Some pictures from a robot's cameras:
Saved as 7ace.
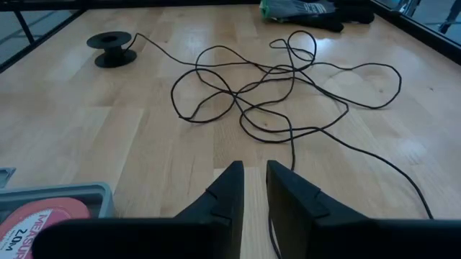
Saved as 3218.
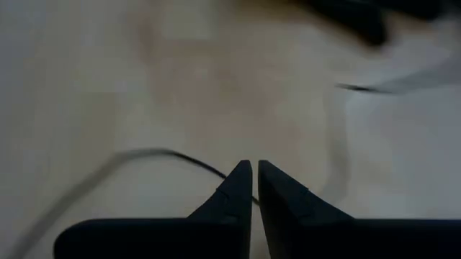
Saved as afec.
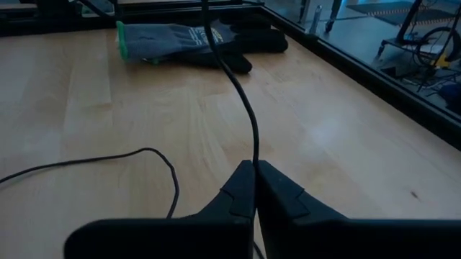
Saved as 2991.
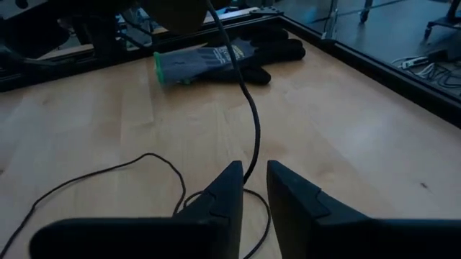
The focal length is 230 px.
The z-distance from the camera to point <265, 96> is 32 cm.
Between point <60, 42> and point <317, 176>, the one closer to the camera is point <60, 42>.
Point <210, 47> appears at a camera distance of 41 cm.
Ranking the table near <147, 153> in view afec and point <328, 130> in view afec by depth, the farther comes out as point <328, 130> in view afec.
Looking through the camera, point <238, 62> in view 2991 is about 37 cm away.
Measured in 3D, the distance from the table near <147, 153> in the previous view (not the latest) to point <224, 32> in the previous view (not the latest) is 23 cm.
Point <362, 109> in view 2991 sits 28 cm from the camera.
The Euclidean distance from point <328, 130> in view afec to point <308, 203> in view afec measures 19 cm.
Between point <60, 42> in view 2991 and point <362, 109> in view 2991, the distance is 31 cm.
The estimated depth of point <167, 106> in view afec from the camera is 25 cm.
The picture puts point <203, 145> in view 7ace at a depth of 24 cm.
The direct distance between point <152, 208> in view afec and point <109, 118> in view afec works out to 11 cm.
